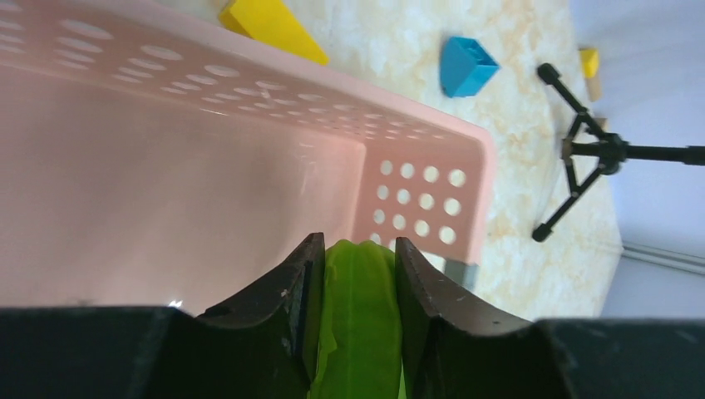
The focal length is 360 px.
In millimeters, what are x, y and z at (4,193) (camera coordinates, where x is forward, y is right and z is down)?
(123, -122, -2)

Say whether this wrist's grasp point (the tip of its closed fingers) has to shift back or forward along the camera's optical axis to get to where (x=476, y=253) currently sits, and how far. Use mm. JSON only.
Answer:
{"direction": "forward", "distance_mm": 28}

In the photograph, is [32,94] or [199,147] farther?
[199,147]

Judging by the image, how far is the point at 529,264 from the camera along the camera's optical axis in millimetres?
441

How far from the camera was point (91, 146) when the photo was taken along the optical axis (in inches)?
5.35

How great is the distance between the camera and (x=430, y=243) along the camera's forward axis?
0.181 meters

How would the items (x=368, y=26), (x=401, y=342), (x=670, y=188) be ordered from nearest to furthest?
(x=401, y=342)
(x=368, y=26)
(x=670, y=188)

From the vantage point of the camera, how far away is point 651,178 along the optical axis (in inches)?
23.34

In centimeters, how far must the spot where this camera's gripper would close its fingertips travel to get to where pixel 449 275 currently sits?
5.6

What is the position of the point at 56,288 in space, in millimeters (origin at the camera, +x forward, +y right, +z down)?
(136, -116, 34)

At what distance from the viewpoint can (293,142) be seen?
192 mm

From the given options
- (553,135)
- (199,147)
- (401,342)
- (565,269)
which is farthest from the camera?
(565,269)

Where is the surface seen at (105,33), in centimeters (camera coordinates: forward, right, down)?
(8.4, -6.0, -3.9)

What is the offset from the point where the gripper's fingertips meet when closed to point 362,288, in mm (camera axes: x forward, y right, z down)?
(-37, 1, 8)

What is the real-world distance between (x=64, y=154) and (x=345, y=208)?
0.137 meters

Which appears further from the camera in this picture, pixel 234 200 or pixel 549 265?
pixel 549 265

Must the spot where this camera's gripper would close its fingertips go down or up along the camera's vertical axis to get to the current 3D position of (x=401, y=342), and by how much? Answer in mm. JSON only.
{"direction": "down", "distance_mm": 21}

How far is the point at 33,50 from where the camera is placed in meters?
0.105

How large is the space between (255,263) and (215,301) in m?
0.027

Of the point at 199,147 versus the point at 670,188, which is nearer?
the point at 199,147

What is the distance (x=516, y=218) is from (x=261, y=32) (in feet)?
1.091

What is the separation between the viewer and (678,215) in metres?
0.637

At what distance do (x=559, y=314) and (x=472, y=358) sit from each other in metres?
0.609

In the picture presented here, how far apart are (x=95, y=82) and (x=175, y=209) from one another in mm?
58

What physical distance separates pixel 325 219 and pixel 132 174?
0.103 m

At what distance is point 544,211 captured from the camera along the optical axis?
44.5 cm

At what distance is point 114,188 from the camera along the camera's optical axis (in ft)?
0.470
